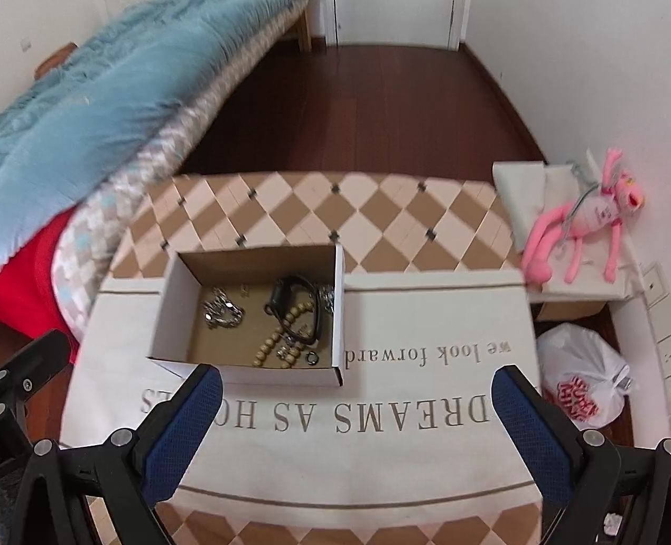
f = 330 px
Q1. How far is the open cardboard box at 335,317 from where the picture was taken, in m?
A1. It's 0.27 m away.

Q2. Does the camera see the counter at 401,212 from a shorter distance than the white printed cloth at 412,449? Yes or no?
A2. No

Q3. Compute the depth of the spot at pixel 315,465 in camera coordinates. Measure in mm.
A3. About 268 mm.

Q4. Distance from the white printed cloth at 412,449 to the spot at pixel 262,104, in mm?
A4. About 1642 mm, straight-line.

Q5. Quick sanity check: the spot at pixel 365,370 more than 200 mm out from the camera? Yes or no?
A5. Yes

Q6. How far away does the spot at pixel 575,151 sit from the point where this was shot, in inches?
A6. Depth: 32 in.

